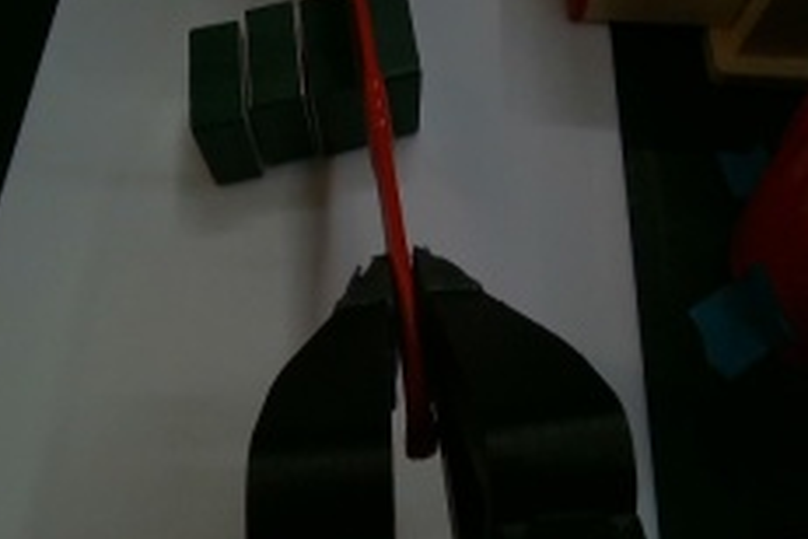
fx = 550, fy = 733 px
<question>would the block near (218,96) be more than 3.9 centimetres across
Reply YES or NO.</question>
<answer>NO</answer>
